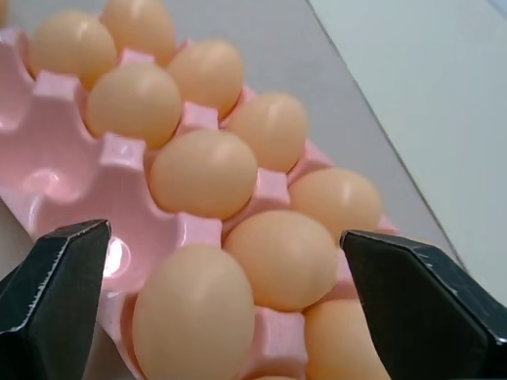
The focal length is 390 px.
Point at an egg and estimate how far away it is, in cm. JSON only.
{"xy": [193, 316], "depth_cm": 11.0}
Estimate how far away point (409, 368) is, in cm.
7.5
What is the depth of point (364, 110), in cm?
28.7
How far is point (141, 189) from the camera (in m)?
0.152
